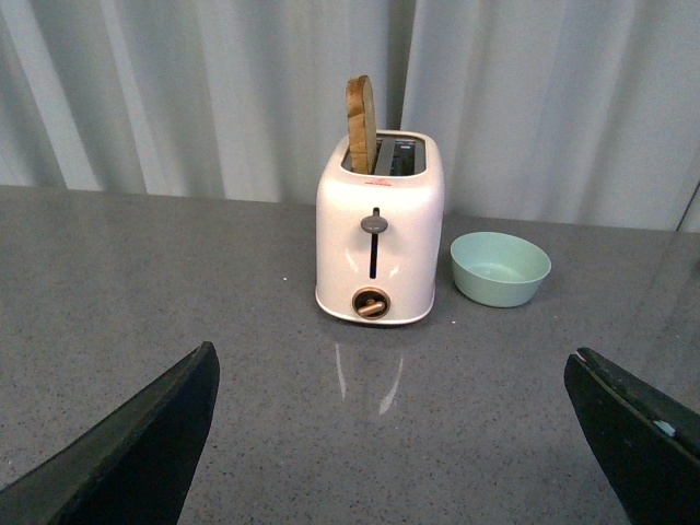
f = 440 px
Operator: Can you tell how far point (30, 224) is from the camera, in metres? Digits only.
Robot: 0.696
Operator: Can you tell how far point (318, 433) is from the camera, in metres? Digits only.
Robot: 0.363
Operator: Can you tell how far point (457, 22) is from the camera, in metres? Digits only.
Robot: 0.579
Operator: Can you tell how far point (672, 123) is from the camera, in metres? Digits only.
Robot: 0.629
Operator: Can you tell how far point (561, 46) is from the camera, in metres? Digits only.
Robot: 0.588
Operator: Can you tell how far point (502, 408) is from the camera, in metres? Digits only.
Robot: 0.387
